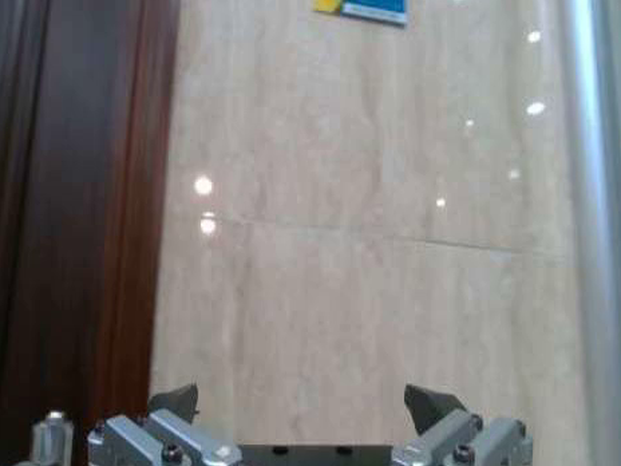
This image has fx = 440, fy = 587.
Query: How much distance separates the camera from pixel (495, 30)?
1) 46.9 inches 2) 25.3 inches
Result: 2) 25.3 inches
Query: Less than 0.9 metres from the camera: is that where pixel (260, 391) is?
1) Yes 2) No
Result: 1) Yes
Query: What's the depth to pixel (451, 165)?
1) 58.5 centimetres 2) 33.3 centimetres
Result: 1) 58.5 centimetres
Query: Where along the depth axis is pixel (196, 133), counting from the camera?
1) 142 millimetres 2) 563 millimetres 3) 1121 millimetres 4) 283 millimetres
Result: 2) 563 millimetres
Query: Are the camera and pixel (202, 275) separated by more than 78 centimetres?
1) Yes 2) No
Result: 2) No
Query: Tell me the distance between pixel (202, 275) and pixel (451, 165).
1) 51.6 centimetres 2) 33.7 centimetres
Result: 2) 33.7 centimetres
